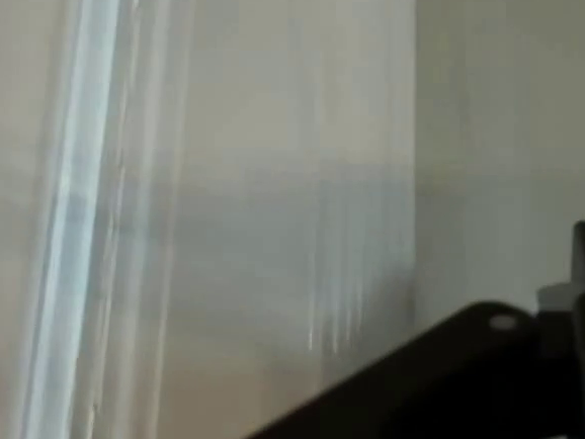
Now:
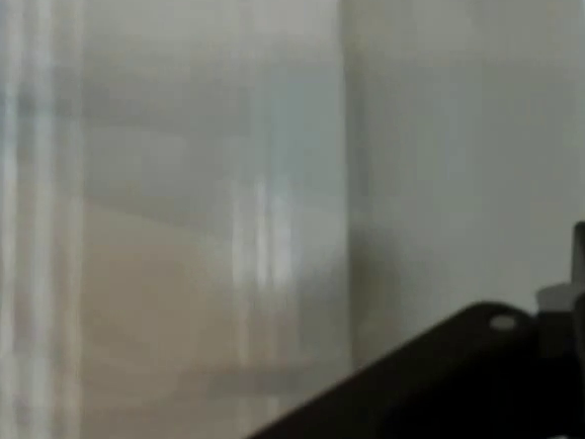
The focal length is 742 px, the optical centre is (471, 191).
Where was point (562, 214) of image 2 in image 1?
out of view
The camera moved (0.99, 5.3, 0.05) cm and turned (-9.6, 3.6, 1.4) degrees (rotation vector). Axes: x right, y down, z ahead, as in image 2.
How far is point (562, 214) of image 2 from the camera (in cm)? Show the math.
In image 1: out of view, so can't triangulate
Depth by eye ≈ 39.7 cm
